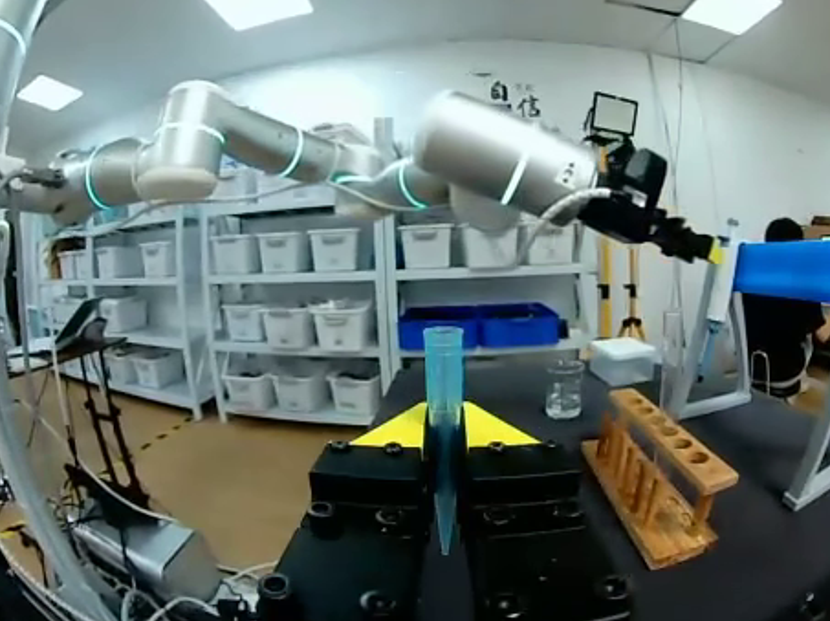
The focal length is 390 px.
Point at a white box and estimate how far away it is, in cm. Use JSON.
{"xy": [425, 240], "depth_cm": 206.6}
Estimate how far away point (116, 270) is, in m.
2.17
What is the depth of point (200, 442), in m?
1.78
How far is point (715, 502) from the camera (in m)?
0.27
